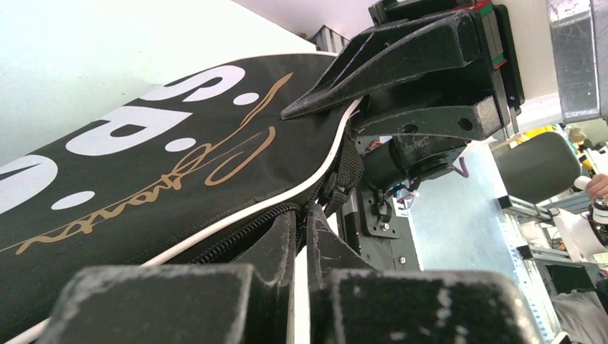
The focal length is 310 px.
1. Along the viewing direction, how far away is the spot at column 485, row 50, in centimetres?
About 12.2 cm.
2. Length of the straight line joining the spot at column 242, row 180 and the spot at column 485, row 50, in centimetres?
About 11.8 cm.
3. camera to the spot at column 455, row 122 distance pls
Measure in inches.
About 5.7 in.
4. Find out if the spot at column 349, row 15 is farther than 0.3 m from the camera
Yes.
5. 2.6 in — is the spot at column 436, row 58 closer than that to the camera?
No.
